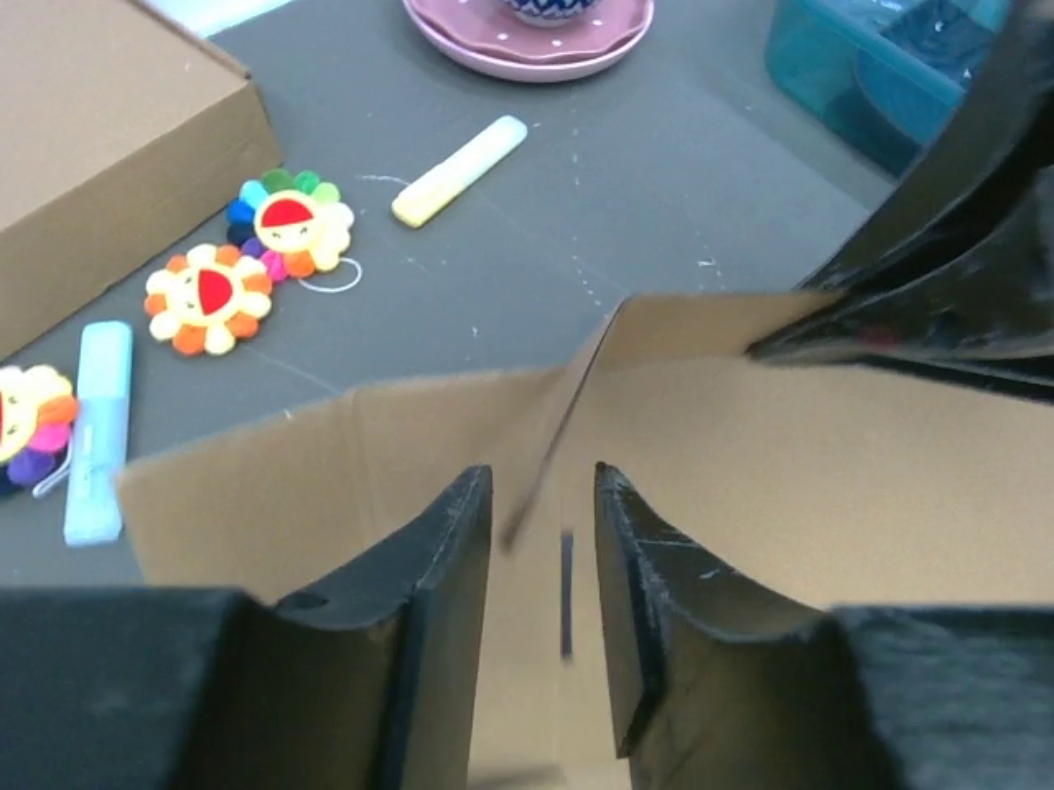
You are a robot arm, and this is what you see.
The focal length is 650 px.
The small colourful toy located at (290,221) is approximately 74 mm in width.
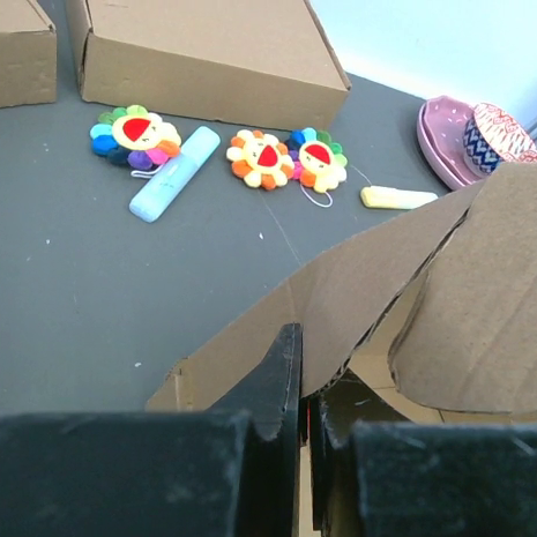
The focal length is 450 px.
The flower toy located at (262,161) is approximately 64 mm in width.
